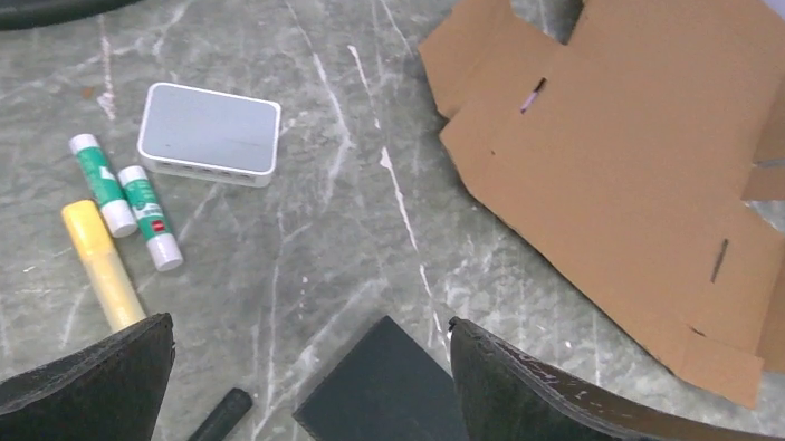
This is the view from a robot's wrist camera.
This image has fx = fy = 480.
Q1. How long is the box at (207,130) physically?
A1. About 10.4 centimetres.

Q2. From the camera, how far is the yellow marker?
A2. About 33.6 centimetres.

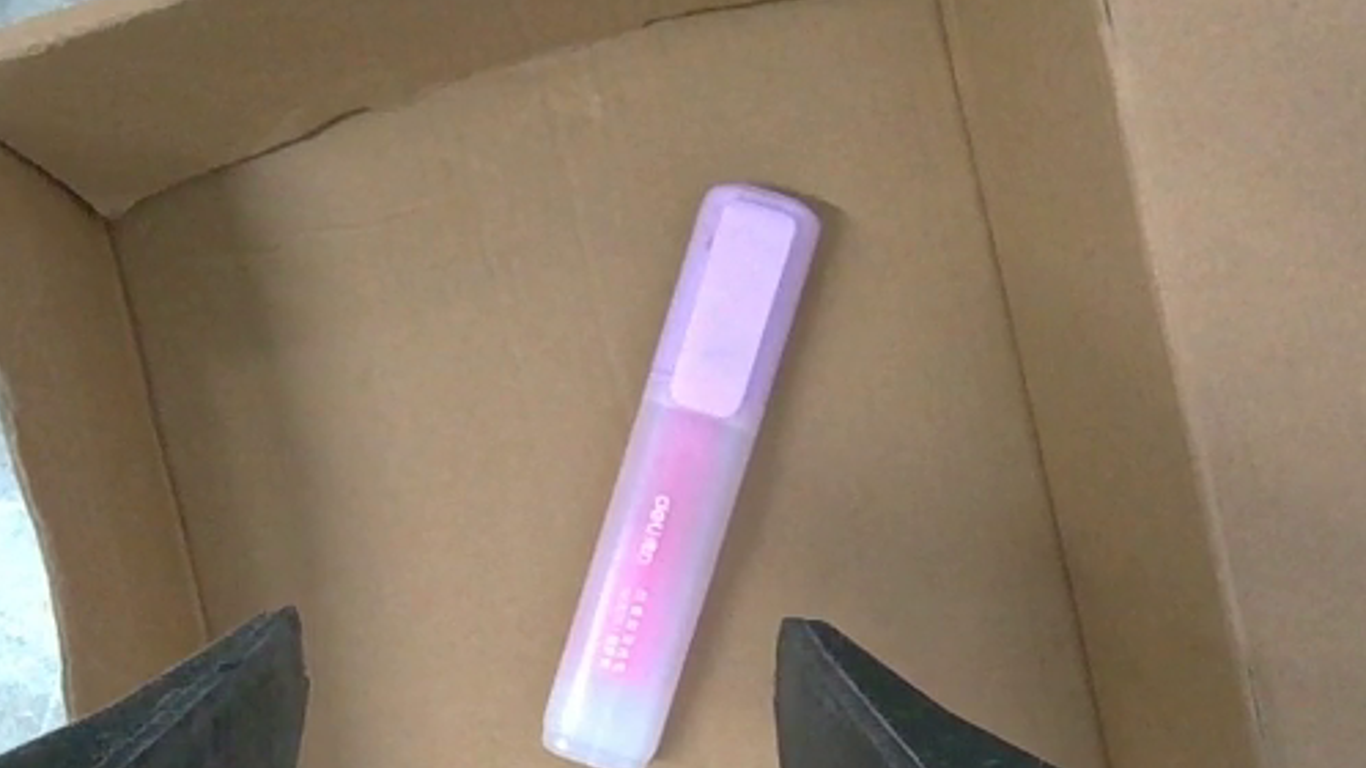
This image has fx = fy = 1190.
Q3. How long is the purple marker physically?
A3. About 11.7 centimetres.

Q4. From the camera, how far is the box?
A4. About 18.5 centimetres.

